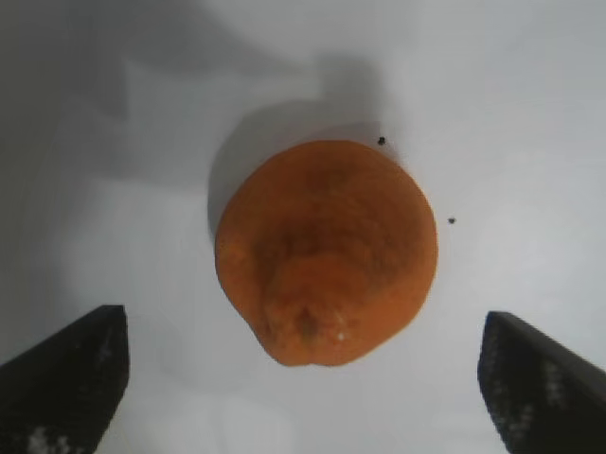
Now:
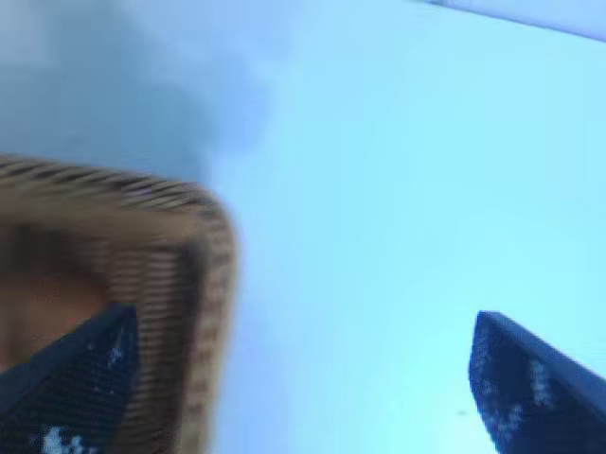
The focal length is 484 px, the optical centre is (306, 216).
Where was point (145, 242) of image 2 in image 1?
out of view
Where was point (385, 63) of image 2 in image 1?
out of view
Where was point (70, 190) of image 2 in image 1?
out of view
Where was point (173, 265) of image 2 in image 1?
out of view
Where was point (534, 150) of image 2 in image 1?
out of view
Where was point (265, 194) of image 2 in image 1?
out of view
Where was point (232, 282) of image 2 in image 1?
out of view
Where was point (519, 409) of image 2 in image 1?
on the gripper
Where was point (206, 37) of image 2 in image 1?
out of view
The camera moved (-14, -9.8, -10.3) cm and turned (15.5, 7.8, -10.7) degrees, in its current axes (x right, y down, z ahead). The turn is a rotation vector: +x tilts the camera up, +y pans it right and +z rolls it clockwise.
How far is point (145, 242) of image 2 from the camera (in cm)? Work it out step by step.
Same point in image 1: out of view, so can't triangulate
Depth ≈ 29.8 cm
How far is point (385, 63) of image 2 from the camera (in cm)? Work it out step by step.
Same point in image 1: out of view, so can't triangulate
Depth ≈ 33.1 cm
